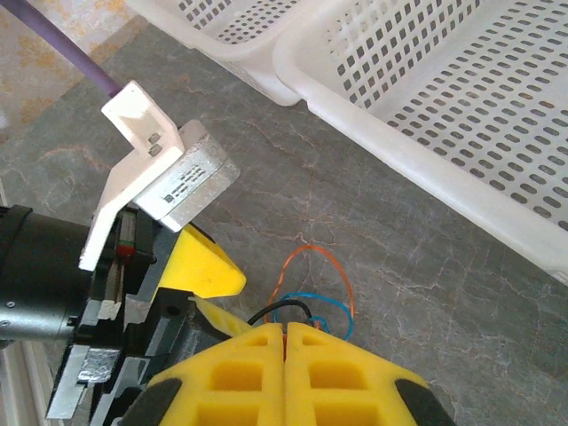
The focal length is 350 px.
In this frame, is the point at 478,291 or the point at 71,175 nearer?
the point at 478,291

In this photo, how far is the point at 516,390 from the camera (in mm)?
193

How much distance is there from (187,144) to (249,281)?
160 millimetres

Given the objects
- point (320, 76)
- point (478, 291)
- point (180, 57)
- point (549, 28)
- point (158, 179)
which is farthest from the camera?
point (180, 57)

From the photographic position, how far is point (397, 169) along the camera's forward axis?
165 millimetres

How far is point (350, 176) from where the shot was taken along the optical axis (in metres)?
0.289

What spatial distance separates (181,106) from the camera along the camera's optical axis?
15.88 inches

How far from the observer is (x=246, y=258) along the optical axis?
28.7 centimetres

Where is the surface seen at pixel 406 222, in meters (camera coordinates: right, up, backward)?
(0.088, -0.009, -0.256)

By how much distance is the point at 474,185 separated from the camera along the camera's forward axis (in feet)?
0.476

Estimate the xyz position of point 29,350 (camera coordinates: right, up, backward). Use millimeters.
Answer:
(-234, -127, -312)

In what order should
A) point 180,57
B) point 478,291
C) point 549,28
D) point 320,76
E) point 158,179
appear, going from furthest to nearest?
point 180,57, point 549,28, point 320,76, point 478,291, point 158,179

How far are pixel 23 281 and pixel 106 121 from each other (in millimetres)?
358

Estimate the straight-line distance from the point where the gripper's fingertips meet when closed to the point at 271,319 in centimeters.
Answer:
17.0

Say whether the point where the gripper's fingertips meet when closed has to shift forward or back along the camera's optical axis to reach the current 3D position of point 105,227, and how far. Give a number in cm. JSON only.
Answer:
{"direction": "forward", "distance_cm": 4.3}

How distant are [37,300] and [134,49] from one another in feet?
1.533

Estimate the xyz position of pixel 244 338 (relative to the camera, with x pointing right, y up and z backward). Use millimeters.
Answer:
(-10, -30, -80)

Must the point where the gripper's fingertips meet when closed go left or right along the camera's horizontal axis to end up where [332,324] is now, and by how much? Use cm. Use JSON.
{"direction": "right", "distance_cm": 3.1}

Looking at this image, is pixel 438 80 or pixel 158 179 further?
pixel 438 80

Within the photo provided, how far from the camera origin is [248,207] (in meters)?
0.309

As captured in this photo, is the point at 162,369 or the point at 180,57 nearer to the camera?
the point at 162,369

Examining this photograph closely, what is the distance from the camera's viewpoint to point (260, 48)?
235mm

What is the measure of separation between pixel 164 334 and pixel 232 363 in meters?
0.079

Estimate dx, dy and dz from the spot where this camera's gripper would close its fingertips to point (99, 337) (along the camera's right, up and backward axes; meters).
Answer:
(-0.075, -0.015, -0.043)

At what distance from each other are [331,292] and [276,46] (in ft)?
0.568

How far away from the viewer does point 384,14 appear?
0.845ft

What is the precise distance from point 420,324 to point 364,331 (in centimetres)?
3.6
